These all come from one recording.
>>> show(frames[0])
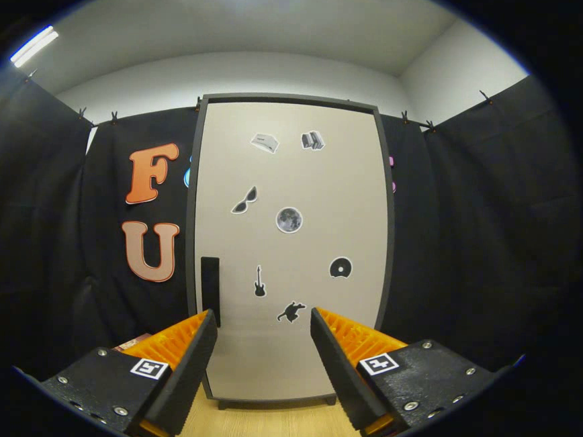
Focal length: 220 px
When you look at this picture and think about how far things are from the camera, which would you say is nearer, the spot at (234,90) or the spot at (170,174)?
the spot at (170,174)

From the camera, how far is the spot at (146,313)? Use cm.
about 82.7 cm

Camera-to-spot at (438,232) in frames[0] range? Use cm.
about 93.4 cm

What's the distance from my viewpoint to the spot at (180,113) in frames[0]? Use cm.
about 100.5 cm

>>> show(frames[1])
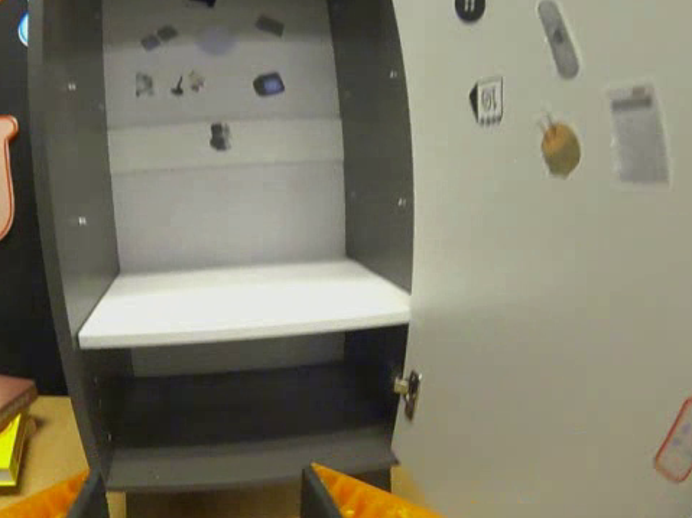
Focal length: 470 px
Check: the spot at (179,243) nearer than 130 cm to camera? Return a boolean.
true

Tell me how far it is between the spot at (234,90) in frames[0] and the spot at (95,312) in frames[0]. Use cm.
about 181.3 cm

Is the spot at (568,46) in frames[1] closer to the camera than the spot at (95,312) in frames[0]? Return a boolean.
true

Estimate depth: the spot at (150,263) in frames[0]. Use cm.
about 88.3 cm

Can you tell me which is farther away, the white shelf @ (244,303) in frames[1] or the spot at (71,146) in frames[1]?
the white shelf @ (244,303) in frames[1]

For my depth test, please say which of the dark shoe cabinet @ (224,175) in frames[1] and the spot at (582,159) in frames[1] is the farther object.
the dark shoe cabinet @ (224,175) in frames[1]

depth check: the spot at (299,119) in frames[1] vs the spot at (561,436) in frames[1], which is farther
the spot at (299,119) in frames[1]

